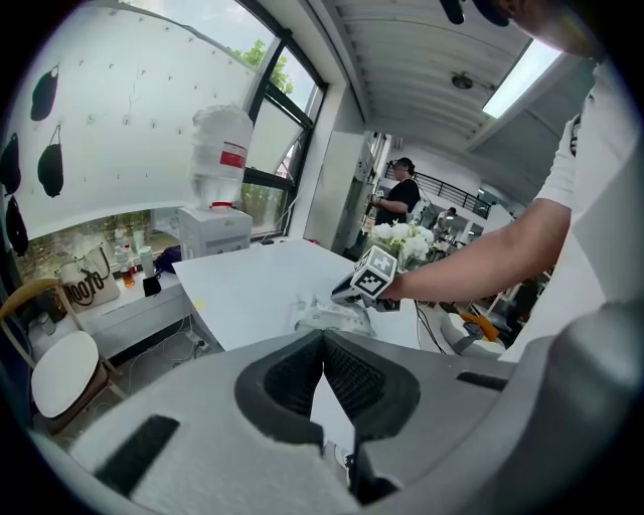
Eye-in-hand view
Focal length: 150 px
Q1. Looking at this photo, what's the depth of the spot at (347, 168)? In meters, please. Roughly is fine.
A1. The spot at (347, 168) sits about 1.60 m away.

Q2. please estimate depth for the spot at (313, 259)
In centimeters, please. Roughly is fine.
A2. Roughly 72 cm.

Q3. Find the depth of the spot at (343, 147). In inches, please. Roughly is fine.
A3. Depth: 61 in.

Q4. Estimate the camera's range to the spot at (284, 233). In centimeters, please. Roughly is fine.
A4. Around 209 cm.

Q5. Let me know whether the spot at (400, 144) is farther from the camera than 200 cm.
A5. yes

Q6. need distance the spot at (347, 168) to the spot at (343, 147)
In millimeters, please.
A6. Around 274 mm.

